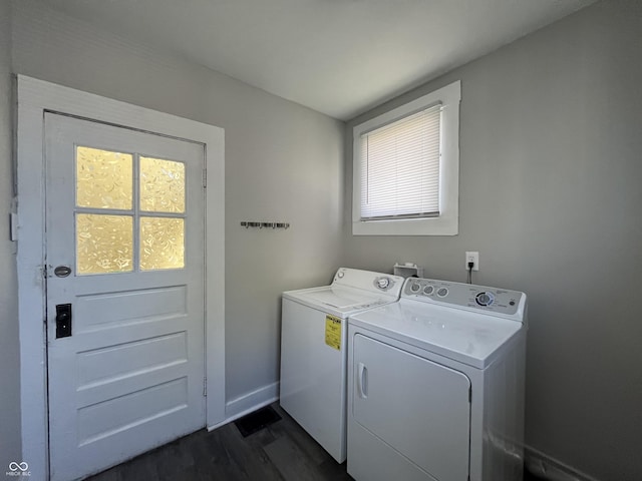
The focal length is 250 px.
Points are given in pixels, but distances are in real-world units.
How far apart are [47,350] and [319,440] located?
1.57 meters

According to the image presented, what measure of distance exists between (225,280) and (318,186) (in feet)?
3.74

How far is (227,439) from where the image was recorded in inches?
64.1

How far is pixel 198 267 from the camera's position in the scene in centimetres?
168

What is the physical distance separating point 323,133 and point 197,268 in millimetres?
1595

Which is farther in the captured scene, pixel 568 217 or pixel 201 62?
pixel 201 62

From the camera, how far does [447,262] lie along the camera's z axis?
1.75 m

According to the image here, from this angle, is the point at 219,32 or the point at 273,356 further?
the point at 273,356

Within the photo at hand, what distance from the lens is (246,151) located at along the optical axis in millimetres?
1853

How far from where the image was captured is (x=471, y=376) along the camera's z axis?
0.91m

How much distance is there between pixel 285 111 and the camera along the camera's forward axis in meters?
2.06

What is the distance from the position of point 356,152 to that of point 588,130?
1549 mm

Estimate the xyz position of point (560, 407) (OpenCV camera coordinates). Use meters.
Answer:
(1.27, 0.89, 1.33)

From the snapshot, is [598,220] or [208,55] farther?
[208,55]

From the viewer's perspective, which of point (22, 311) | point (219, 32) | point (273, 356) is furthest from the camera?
point (273, 356)

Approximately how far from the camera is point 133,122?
1.44 metres

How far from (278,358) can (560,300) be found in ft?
6.20

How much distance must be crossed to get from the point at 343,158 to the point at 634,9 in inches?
72.3

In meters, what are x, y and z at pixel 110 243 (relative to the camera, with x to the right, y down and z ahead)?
(-1.20, 0.01, 1.42)

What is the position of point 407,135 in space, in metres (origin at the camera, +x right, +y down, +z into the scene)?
(0.70, -0.84, 2.00)

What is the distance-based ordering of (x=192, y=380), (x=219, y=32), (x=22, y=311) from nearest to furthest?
(x=22, y=311)
(x=219, y=32)
(x=192, y=380)

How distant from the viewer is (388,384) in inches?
46.0

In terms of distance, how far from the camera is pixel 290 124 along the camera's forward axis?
2088 millimetres
